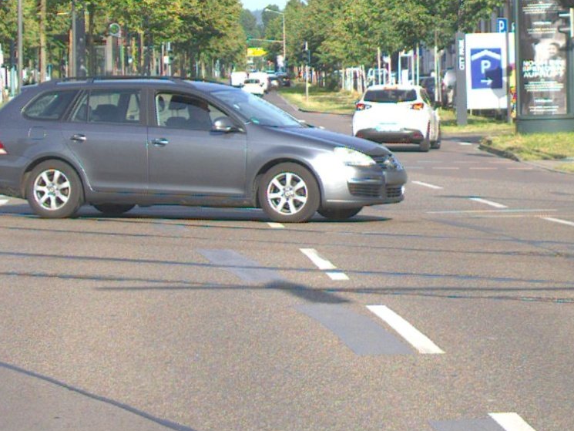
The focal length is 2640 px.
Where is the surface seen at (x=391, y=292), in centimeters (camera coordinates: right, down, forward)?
(70, 52, 1780)

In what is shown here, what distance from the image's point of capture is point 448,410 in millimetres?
11696

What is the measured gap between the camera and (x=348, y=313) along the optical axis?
16.0m

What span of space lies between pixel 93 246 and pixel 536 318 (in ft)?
25.4

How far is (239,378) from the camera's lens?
1279cm

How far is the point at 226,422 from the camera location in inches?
446

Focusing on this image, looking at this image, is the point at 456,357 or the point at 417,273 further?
the point at 417,273

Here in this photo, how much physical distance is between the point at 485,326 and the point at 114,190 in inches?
489

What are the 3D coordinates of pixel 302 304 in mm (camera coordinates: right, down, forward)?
(98, 559, 16681)

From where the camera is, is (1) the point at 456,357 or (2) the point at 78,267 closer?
(1) the point at 456,357

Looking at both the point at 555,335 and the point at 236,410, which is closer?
the point at 236,410

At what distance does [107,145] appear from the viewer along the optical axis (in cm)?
2719

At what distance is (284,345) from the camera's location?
14.1 metres

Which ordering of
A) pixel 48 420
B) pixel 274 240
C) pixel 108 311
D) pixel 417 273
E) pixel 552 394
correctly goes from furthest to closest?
pixel 274 240, pixel 417 273, pixel 108 311, pixel 552 394, pixel 48 420

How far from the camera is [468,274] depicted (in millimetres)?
19157

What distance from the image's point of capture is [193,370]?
13.2 m

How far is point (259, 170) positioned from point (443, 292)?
908 centimetres

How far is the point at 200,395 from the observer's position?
12167mm

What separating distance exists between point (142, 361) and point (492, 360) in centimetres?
179

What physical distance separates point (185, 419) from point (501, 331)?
380cm

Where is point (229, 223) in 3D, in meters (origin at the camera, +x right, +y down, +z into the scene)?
(-0.57, 0.08, 25.99)

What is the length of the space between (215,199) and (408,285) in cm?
868

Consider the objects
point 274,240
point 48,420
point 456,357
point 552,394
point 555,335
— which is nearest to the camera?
point 48,420
